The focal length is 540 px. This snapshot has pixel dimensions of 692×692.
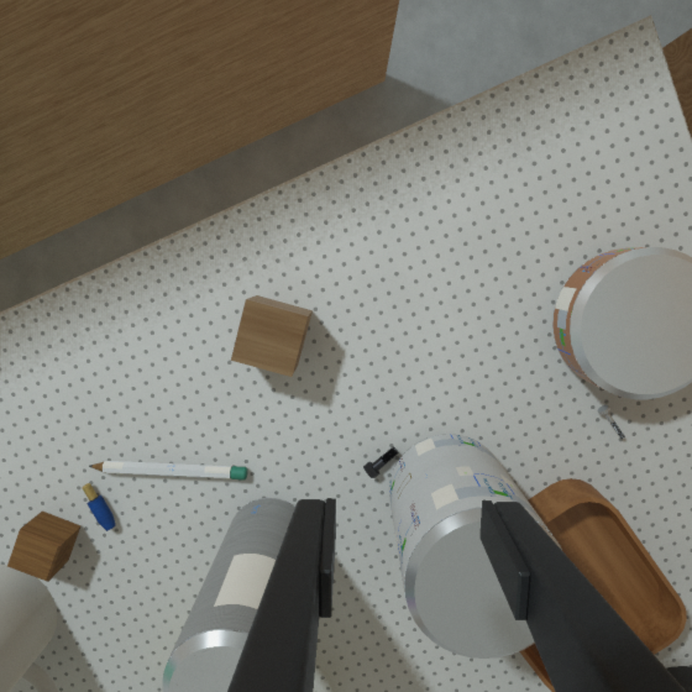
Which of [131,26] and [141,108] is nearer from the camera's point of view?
[131,26]

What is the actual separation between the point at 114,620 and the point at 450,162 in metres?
0.368

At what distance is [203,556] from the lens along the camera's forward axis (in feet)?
1.175

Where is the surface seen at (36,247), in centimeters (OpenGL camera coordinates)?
(-71.1, 22.5, -124.6)

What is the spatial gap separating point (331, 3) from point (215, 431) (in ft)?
2.129

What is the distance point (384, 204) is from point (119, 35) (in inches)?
18.20

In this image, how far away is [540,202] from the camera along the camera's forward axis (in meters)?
0.321

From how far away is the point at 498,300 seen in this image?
330mm

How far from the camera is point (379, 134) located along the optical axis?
1.199 metres

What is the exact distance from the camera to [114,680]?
373mm

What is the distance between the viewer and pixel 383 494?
0.350 meters

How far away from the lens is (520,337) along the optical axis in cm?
33.3

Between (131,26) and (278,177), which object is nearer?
(131,26)

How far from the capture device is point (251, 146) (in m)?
1.206

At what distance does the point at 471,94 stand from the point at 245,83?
0.552m

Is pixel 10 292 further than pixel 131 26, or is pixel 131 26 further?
pixel 10 292

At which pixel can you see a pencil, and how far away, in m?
[172,470], 0.341 m

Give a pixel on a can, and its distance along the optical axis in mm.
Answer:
(452, 548), 237 mm

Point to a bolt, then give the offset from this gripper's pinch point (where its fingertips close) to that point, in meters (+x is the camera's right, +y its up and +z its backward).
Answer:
[379, 462], offset (0.007, -0.032, -0.211)

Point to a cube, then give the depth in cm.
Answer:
(271, 335), 29.9 cm

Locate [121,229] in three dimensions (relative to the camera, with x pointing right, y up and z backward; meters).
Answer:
(-0.511, 0.266, -1.237)

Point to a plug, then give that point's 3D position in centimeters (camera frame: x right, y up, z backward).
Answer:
[99,508], at (-15.6, -10.3, -34.4)
